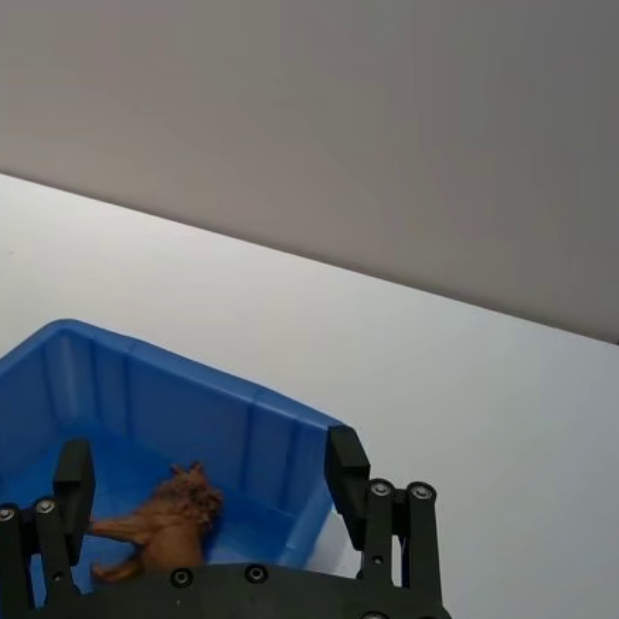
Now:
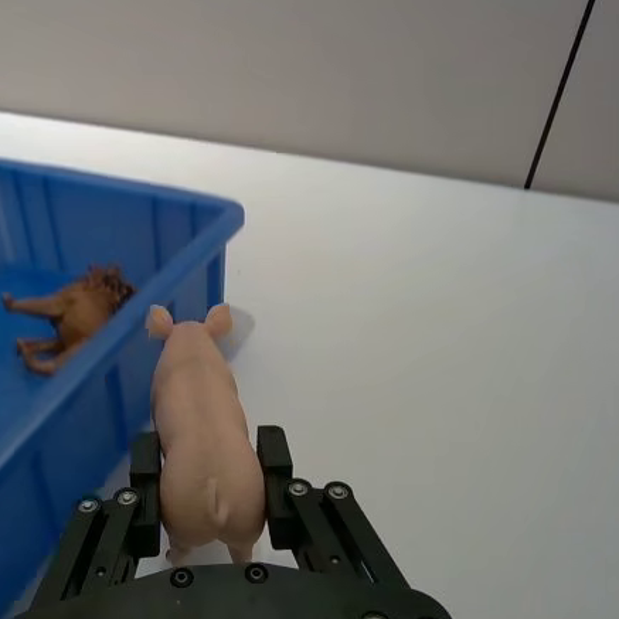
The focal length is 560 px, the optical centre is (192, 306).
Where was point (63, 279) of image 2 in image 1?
[133, 454]
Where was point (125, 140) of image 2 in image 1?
[186, 238]
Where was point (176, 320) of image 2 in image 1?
hidden
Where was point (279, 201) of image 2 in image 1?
[357, 344]
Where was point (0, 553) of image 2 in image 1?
out of view
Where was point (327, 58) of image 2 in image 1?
[417, 186]
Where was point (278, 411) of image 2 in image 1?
out of view
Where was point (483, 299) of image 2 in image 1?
[595, 518]
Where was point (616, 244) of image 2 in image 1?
out of view
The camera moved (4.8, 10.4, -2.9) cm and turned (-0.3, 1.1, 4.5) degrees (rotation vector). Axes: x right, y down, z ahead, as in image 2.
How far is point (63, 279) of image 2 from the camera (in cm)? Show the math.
Same point in image 1: (133, 454)
Lens distortion: small
With the camera's turn undone = (133, 454) rotated by (0.3, -1.1, -4.5) degrees = (134, 456)
Parallax in y = 456 - 279 = 177 px
Pixels from centre = 456 - 306 = 150 px
Depth = (focal length · move down - pixels from centre · move ahead) / parallax = (560 · 10.4 - 150 · (-2.9)) / 177 = (5824 - (-435)) / 177 = 6259 / 177 = 35.4 cm
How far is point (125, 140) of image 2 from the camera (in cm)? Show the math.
Same point in image 1: (186, 238)
Lens distortion: small
With the camera's turn undone = (186, 238) rotated by (0.3, -1.1, -4.5) degrees = (170, 236)
Parallax in y = 236 - 140 = 96 px
Pixels from centre = 236 - 306 = -70 px
Depth = (focal length · move down - pixels from centre · move ahead) / parallax = (560 · 10.4 - (-70) · (-2.9)) / 96 = (5824 - 203) / 96 = 5621 / 96 = 58.6 cm
